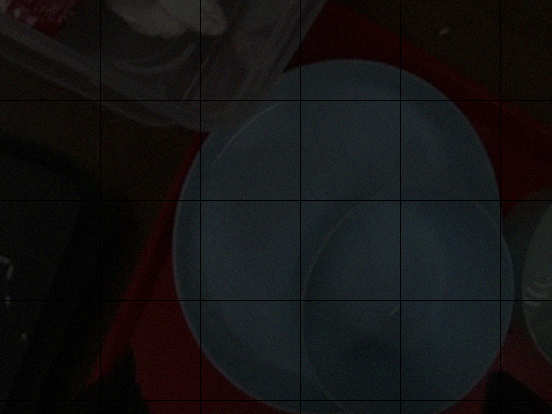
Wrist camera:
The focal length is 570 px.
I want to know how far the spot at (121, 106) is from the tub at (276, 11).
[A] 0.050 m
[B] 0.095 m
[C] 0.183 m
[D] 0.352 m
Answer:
B
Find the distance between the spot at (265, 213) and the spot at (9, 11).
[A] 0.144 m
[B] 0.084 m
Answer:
A
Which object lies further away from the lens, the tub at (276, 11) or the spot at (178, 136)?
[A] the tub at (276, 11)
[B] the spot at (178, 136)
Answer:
B
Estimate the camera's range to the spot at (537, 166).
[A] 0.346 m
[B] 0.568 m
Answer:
A
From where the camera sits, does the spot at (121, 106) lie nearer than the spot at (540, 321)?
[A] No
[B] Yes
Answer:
B
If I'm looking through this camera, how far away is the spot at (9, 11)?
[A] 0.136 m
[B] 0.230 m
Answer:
B
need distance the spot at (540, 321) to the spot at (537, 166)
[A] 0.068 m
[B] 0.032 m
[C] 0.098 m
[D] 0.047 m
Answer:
C
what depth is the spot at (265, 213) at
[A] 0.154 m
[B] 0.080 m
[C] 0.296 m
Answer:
C
